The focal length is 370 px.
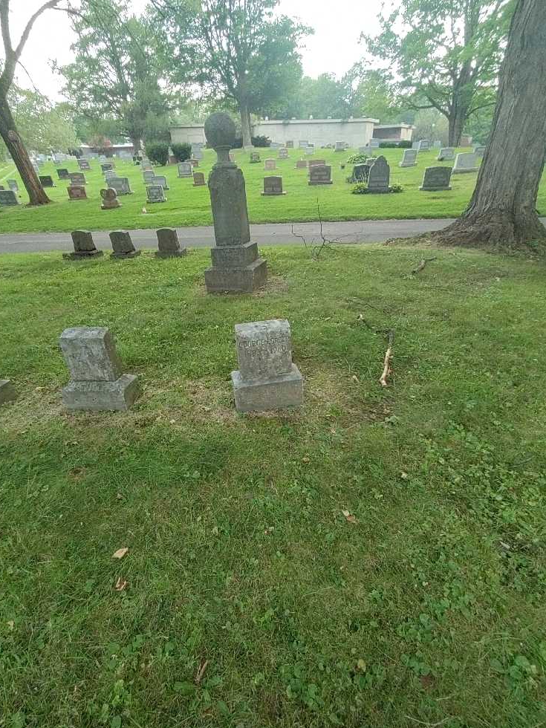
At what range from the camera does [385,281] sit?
6821 millimetres

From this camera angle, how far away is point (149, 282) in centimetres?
767

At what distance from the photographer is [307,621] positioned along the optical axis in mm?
1965

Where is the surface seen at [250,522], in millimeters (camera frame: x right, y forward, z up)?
(-154, 2552, -1105)

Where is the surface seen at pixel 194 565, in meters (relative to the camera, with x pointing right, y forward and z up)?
(-0.49, 2.29, -1.26)

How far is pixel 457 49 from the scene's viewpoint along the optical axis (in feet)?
101

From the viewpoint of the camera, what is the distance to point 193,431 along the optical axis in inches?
135

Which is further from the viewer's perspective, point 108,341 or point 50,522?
point 108,341

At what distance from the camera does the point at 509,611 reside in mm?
1958

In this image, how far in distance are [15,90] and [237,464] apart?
2984 cm

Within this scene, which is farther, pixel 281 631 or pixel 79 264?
pixel 79 264

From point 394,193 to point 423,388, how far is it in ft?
51.3

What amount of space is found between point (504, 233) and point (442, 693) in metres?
8.72

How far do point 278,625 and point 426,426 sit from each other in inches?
82.0

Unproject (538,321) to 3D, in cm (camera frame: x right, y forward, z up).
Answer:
(363, 500, 58)

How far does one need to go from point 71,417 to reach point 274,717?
3.12 meters

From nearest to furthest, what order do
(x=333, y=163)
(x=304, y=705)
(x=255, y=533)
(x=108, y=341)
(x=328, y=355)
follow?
(x=304, y=705) < (x=255, y=533) < (x=108, y=341) < (x=328, y=355) < (x=333, y=163)

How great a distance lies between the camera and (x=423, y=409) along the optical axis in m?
3.52

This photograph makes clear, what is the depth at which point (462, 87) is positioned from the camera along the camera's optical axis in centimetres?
3206

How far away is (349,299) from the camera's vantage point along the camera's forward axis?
607 centimetres

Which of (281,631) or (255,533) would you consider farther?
(255,533)

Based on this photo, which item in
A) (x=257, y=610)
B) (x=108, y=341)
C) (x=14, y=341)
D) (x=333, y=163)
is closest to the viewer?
(x=257, y=610)

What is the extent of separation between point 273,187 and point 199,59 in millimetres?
36732
